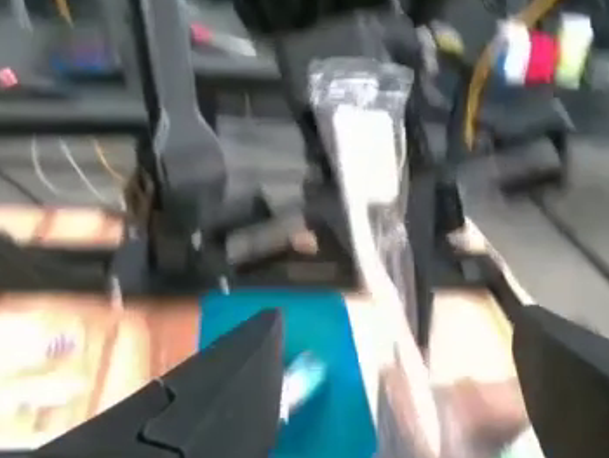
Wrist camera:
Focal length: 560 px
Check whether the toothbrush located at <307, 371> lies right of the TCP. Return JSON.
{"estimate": false}

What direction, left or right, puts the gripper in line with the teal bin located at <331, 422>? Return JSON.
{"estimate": "left"}

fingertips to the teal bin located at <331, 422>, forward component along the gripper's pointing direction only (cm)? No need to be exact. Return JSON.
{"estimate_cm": 28}

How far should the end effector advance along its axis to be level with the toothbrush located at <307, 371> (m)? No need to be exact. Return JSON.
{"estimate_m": 0.33}

